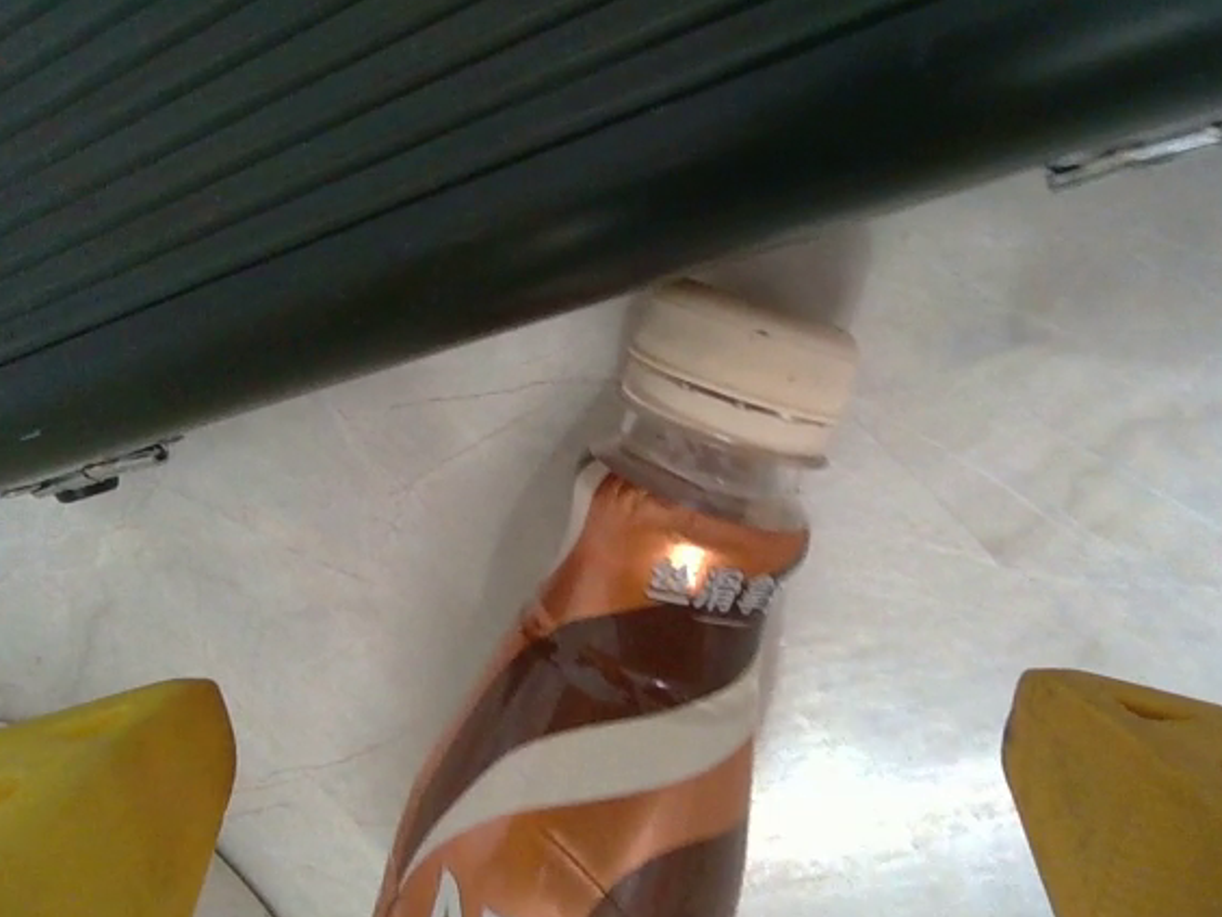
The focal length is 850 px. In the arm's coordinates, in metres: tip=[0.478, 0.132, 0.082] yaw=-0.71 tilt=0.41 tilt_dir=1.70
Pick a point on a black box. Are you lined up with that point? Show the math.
Black box: pixel (464, 139)
Where the gripper would land: (673, 624)
Gap right in the image: about -0.013 m
Gap up in the image: about 0.061 m
Image right, in the arm's axes = (cos(yaw), sin(yaw)) = (cos(-0.71), sin(-0.71)) = (0.758, -0.652)
Image up, in the arm's axes = (-sin(yaw), cos(yaw)) = (0.652, 0.758)
Move = gap right * image right + gap up * image up = -0.013 * (0.758, -0.652) + 0.061 * (0.652, 0.758) = (0.030, 0.055) m
Target = tip + move = (0.478, 0.132) + (0.030, 0.055) = (0.508, 0.187) m
Distance to move = sqrt(0.030^2 + 0.055^2) = 0.063 m
Lined up (within 0.02 m)? 0.063 >= 0.02, so no
